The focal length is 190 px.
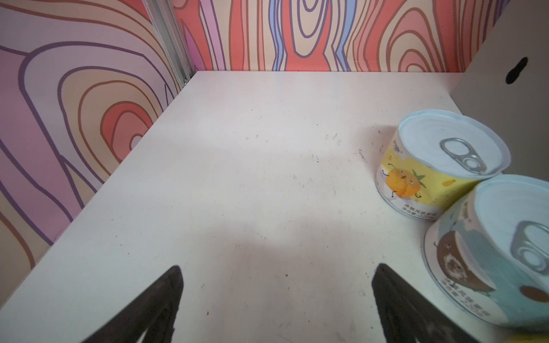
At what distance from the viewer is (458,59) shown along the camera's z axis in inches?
14.07

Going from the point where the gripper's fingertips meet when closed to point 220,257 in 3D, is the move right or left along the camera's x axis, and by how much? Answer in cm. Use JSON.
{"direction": "left", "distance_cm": 4.9}

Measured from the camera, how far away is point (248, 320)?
0.142m

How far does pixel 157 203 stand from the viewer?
21.3cm

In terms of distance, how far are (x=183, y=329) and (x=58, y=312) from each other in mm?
108

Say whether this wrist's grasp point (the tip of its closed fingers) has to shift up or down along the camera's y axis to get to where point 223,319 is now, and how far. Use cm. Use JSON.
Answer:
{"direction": "down", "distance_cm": 5.5}

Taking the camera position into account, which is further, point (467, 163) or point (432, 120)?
point (432, 120)

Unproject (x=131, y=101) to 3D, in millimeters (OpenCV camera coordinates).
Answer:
(-252, -109, 332)

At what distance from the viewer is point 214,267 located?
0.547 feet

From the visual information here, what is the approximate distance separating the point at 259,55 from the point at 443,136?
0.364 meters

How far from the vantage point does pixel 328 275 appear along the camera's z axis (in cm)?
15.6

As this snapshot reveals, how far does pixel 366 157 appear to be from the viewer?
0.230m

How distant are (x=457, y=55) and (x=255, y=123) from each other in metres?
0.394

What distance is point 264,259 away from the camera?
0.550 ft

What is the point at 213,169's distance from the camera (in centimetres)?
23.7

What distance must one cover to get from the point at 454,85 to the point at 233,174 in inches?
14.67

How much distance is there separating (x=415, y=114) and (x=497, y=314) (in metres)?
0.145

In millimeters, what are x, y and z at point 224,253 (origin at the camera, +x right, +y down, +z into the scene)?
(-47, 72, 173)

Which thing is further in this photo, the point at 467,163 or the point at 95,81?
the point at 95,81

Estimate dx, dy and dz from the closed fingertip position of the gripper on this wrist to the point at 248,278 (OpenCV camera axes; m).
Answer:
(-0.022, 0.034, 0.065)

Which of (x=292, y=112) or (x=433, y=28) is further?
(x=433, y=28)

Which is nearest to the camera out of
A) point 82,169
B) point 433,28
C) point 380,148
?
point 380,148

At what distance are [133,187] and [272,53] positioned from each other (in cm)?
34.2

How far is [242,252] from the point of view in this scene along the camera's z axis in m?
0.173

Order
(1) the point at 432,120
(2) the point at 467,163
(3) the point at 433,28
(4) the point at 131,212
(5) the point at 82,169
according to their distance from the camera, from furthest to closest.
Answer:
(3) the point at 433,28 > (5) the point at 82,169 > (4) the point at 131,212 > (1) the point at 432,120 > (2) the point at 467,163

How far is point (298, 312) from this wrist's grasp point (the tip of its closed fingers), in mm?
71

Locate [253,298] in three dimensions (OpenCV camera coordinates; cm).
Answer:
(-1.8, 9.5, 15.1)
